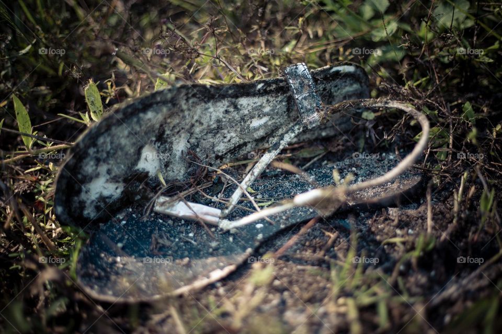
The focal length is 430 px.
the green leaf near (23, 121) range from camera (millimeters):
303
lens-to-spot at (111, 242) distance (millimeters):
267
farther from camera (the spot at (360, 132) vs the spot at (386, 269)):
spot at (360, 132)
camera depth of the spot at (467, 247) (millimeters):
242
